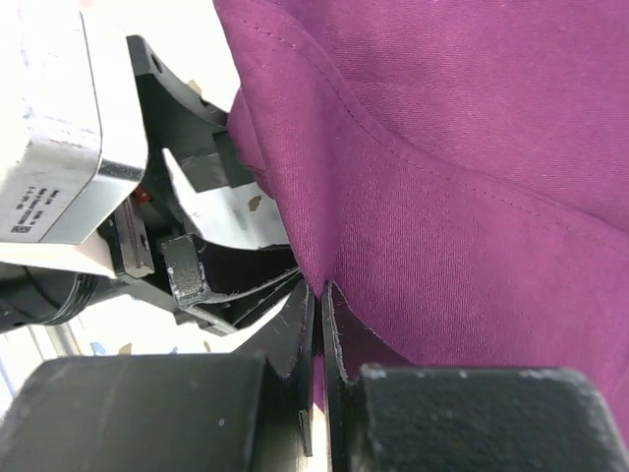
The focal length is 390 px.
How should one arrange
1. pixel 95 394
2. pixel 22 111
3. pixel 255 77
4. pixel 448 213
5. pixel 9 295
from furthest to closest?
1. pixel 448 213
2. pixel 9 295
3. pixel 255 77
4. pixel 22 111
5. pixel 95 394

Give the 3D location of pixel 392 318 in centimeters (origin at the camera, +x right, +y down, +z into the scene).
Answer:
(3.0, 3.2, 16.3)

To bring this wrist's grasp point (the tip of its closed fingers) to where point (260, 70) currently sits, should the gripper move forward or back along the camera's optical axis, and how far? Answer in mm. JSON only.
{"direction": "back", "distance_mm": 30}

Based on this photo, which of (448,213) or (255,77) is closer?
(255,77)

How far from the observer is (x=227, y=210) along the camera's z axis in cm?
26.3

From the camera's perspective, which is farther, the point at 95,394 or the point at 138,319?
the point at 138,319

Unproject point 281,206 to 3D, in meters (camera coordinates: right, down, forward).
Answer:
(-0.013, -0.012, 0.127)

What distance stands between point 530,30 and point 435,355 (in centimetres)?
15.7

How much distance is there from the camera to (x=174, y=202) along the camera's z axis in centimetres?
16.5

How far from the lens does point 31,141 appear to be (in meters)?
0.07

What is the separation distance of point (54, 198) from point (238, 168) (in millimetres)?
133

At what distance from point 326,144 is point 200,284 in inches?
2.71

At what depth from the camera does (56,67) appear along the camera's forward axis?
7.0 centimetres

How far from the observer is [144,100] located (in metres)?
0.15

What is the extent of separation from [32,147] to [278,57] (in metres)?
0.08

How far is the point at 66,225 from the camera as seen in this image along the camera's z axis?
0.09 meters

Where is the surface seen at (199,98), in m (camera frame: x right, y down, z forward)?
(-0.056, -0.066, 0.176)

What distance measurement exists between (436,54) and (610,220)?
0.11 m

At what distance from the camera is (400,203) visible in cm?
16.8

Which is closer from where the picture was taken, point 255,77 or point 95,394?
point 95,394

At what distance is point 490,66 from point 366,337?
0.15 meters

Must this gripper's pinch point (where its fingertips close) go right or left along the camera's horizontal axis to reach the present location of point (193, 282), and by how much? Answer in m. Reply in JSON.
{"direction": "left", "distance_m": 0.038}

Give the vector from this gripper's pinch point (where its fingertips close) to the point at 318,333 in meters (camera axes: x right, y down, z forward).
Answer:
(0.000, 0.007, -0.045)

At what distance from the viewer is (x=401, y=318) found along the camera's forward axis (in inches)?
6.45

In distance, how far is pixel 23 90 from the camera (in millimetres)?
64

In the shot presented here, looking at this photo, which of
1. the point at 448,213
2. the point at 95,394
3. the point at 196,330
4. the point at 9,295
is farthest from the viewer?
the point at 196,330

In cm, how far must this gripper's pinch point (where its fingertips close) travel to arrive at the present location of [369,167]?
5.7
